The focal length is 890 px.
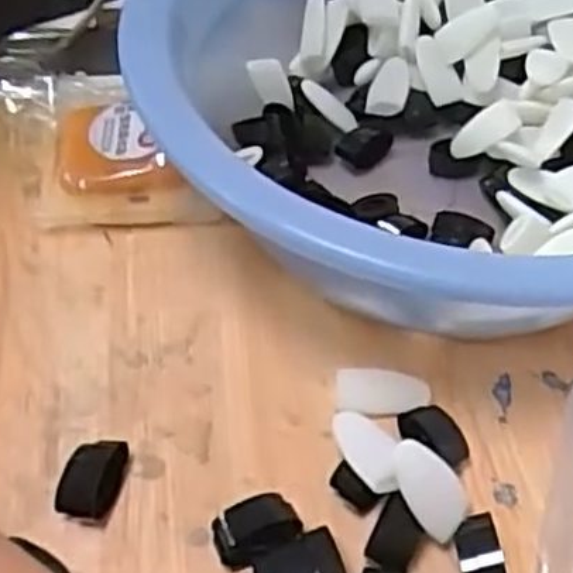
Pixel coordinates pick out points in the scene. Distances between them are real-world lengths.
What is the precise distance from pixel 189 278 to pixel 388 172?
145mm

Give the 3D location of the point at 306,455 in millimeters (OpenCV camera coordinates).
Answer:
(11, 75, 413)

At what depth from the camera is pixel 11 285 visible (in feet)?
1.567

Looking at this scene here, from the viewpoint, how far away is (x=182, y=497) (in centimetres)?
40.2

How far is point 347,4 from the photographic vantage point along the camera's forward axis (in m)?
0.556

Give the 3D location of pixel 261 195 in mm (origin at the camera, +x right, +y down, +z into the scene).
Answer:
(-9, -37, 364)

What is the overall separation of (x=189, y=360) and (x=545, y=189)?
21.2 centimetres

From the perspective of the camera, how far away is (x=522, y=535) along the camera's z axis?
385mm

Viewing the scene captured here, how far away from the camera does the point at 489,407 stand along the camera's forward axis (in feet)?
1.415

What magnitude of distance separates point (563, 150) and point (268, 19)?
22.3cm

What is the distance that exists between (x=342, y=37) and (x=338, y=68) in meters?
0.021

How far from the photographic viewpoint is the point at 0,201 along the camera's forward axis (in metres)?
0.511

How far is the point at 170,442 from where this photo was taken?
0.420 m

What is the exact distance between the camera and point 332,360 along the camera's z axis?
0.448m

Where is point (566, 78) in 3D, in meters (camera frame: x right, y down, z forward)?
(0.169, -0.126, 0.511)

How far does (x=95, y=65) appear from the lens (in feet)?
1.857

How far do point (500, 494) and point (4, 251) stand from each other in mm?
279

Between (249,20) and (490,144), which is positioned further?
(249,20)

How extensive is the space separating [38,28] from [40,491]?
28.5cm
